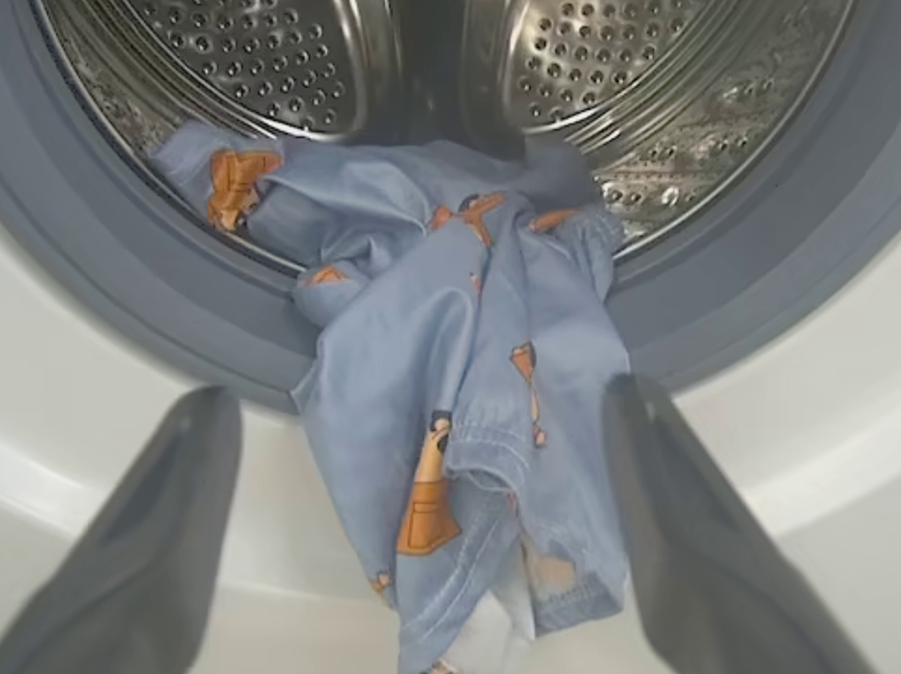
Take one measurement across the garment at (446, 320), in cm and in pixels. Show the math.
True span ≈ 19.4 cm
Edge pixels: (365, 149), (589, 619)
Span in pixels = √((589 − 365)² + (619 − 149)²) = 521 px
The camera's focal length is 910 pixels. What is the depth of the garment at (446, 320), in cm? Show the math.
Distance = focal length × true span ÷ span in pixels = 910 × 19.4 ÷ 521 = 33.9 cm
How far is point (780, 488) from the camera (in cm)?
35.5
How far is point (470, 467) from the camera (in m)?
0.286
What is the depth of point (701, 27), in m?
0.575
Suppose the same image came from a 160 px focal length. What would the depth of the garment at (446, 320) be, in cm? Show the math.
Distance = focal length × true span ÷ span in pixels = 160 × 19.4 ÷ 521 = 6.0 cm
